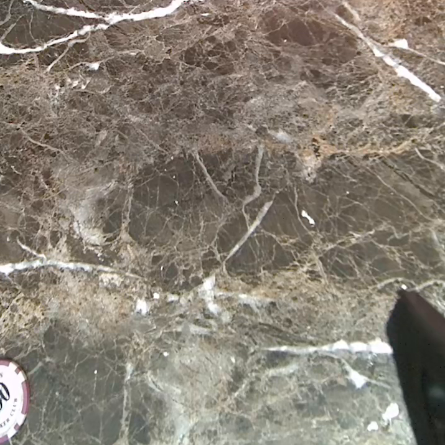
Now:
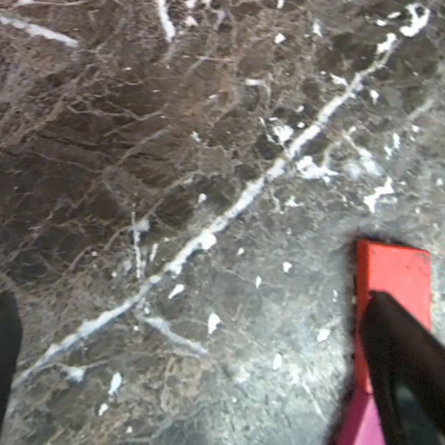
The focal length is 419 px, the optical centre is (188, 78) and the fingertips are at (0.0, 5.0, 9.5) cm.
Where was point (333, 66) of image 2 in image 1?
out of view
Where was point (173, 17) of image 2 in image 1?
out of view
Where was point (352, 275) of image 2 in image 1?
out of view
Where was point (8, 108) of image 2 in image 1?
[360, 125]
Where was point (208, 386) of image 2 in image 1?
out of view
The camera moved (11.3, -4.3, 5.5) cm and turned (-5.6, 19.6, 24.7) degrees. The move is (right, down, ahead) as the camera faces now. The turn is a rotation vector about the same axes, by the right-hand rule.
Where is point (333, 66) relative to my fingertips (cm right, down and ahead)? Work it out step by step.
In image 1: out of view, so can't triangulate
Depth ≈ 23.8 cm
Right of the camera = (x - centre x) * depth / focal length = (333 - 188) * 23.8 / 419 = 8.2 cm
Down from the camera = (y - centre y) * depth / focal length = (66 - 78) * 23.8 / 419 = -0.7 cm
From the fingertips = (right, down, depth) - fingertips = (8.2, -0.7, 23.8) - (0.0, 5.0, 9.5) = (8.2, -5.7, 14.3) cm
Between the fingers? no
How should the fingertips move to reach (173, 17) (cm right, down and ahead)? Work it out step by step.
In image 1: out of view, so can't triangulate
Depth ≈ 24.5 cm
Right of the camera ≈ -0.9 cm
Down from the camera ≈ -3.3 cm
From the fingertips = (right, down, depth) - fingertips = (-0.9, -3.3, 24.5) - (0.0, 5.0, 9.5) = (-0.9, -8.3, 15.0) cm
Between the fingers? no
